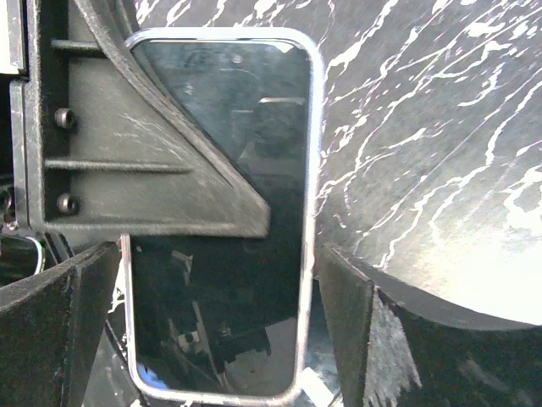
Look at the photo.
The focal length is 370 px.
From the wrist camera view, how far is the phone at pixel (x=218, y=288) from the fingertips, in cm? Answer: About 1.5 centimeters.
